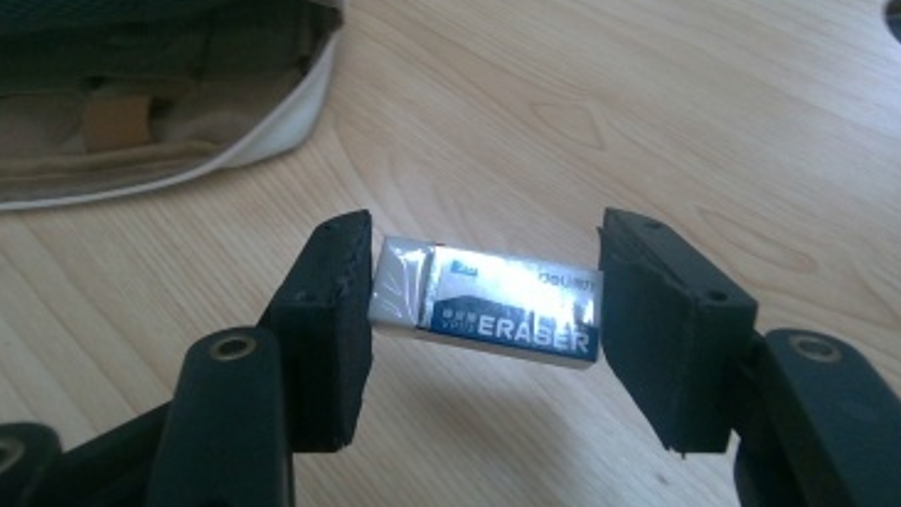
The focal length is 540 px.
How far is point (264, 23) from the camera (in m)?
0.208
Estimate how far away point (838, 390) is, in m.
0.059
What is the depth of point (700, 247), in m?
0.166
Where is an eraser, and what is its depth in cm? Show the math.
Location: (510, 306)
Endpoints: (376, 283), (599, 321)
Apparent size = √((599 − 376)² + (321 − 283)²) = 226 px
Actual size ≈ 3.6 cm
Distance from the camera = focal length × actual size / apparent size = 540 × 3.6 / 226 = 8.6 cm
